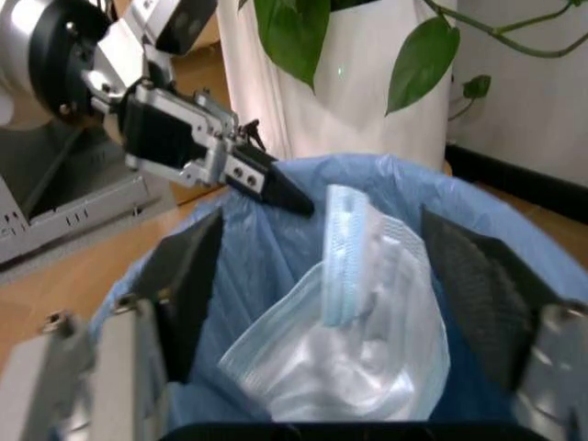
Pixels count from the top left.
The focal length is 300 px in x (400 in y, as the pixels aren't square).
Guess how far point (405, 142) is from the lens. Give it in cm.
54.8 centimeters.
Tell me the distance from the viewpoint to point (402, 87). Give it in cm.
35.6 centimeters.
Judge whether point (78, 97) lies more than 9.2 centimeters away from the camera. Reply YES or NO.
YES.
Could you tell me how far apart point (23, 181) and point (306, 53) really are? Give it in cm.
112.9 centimeters.
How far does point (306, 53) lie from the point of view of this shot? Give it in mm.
429 millimeters.
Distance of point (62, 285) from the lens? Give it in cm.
88.3 centimeters.
